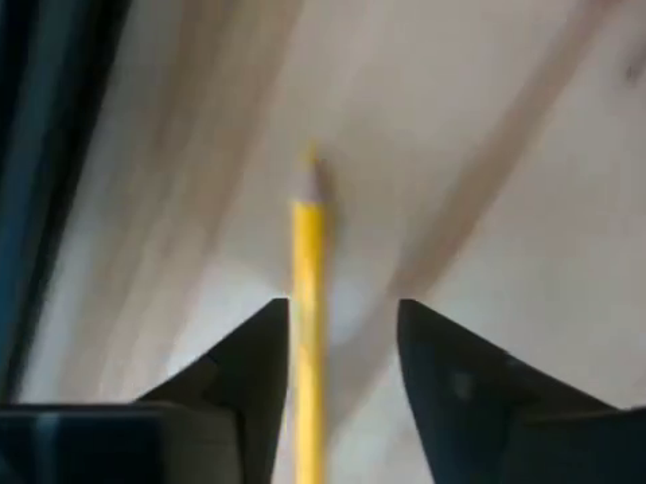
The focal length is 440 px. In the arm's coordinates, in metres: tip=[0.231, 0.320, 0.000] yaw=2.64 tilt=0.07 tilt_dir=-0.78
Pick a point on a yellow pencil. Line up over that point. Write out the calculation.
Yellow pencil: pixel (308, 256)
Going straight down, the gripper lands at: (350, 305)
Gap right in the picture ≈ -0.011 m
Gap up in the picture ≈ 0.014 m
Picture right, in the arm's axes = (cos(yaw), sin(yaw)) = (cos(2.64), sin(2.64)) = (-0.877, 0.481)
Picture up, in the arm's axes = (-sin(yaw), cos(yaw)) = (-0.481, -0.877)
Move = gap right · picture right + gap up · picture up = -0.011 · (-0.877, 0.481) + 0.014 · (-0.481, -0.877) = (0.003, -0.018) m
Goal = tip + move = (0.231, 0.320) + (0.003, -0.018) = (0.234, 0.302) m
Distance to move = √(0.003² + (-0.018)²) = 0.018 m
Lined up already (within 0.02 m)? 0.018 < 0.02, so yes
